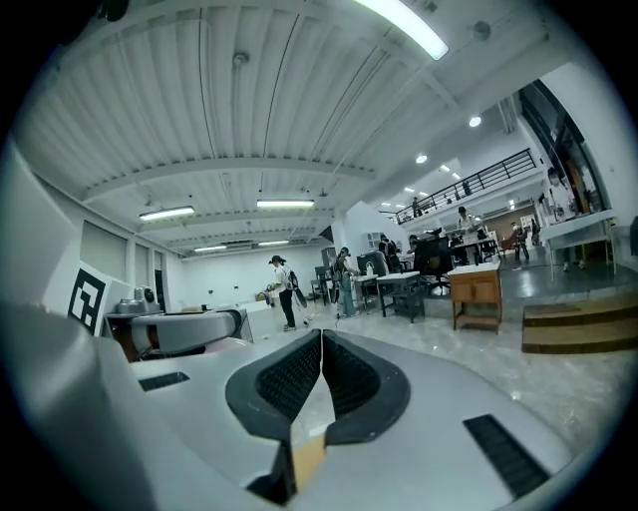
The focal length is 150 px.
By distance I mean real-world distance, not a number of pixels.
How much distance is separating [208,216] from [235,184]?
1.446 metres

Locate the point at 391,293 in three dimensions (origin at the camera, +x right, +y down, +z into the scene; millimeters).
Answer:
(1332, 723, 2698)

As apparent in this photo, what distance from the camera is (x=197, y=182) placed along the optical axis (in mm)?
1993

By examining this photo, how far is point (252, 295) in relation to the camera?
15.111 ft

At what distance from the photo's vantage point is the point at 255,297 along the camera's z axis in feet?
15.119

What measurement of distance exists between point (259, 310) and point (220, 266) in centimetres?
288.8

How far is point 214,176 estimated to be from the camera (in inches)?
79.32

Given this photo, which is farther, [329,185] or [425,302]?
[329,185]

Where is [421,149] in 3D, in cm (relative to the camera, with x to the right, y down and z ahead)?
(153.0, -165.5, 177.7)

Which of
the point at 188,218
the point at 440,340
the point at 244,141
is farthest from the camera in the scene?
the point at 188,218

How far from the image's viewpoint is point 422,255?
280.0 centimetres

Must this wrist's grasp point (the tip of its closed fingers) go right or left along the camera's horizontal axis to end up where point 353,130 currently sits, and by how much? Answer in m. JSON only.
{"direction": "right", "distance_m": 0.445}

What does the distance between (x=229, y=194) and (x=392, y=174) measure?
127.22 inches

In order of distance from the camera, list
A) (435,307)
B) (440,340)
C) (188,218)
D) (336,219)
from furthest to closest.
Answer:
(336,219) > (188,218) > (435,307) > (440,340)

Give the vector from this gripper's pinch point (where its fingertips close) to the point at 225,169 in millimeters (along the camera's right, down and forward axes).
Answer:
(-1343, -1277, 1617)

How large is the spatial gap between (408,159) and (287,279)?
311.9 cm

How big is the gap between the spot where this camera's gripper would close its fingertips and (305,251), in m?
5.135

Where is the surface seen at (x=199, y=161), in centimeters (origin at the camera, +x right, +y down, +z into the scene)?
(-172.9, -134.8, 156.4)

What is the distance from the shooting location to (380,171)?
261.3cm

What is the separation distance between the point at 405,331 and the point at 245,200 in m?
3.870

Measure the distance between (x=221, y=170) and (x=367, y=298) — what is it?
3742 mm

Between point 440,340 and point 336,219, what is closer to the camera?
point 440,340

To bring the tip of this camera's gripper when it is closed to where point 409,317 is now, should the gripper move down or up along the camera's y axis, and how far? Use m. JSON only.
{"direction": "down", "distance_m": 1.020}

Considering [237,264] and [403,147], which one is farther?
[237,264]

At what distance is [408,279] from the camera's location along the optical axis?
2169 mm

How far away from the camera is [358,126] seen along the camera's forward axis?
5.404 ft

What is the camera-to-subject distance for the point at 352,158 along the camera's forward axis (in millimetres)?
2311
